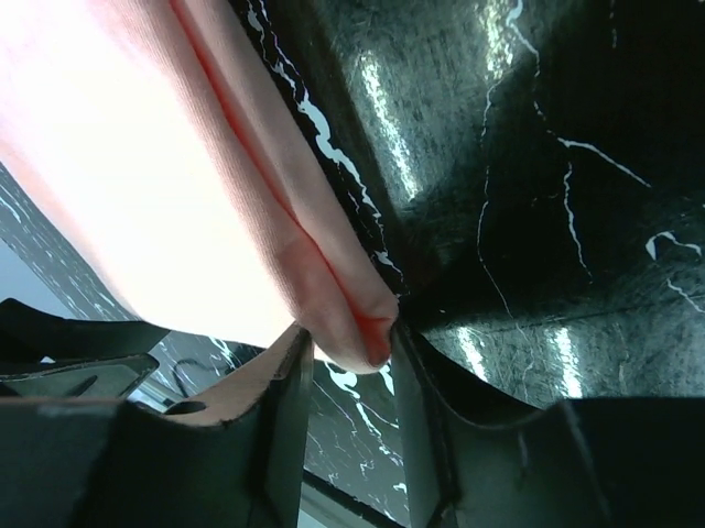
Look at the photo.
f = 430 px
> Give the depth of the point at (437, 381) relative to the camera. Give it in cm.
Looks like 8.8cm.
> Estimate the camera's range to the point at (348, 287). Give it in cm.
The depth is 12.7cm.
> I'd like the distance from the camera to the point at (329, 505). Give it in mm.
430mm.
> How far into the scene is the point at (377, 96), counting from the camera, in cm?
Depth: 9.6cm.
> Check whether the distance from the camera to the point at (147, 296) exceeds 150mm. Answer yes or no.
Yes
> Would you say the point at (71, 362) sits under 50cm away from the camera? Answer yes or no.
Yes
